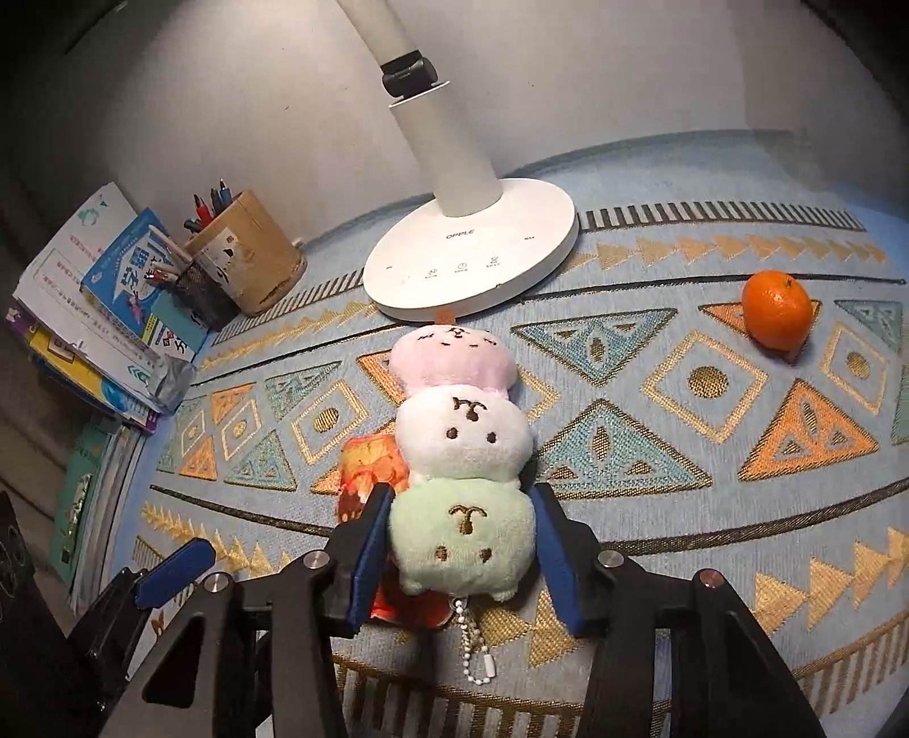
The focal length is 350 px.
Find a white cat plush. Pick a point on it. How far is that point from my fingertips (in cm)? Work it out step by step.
Where the fingertips would meet: at (461, 498), depth ≈ 12.9 cm
White cat plush: at (453, 431), depth ≈ 11.9 cm
Forward = object depth − fingertip depth = 11.9 − 12.9 = -1.0 cm
Right of the fingertips ≈ -0.3 cm
Down from the fingertips ≈ -2.6 cm
Distance = √(forward² + right² + down²) = √((-1.0)² + (-0.3)² + (-2.6)²) = 2.8 cm
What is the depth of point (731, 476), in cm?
10.0
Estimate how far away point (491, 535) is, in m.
0.101
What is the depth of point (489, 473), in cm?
11.6
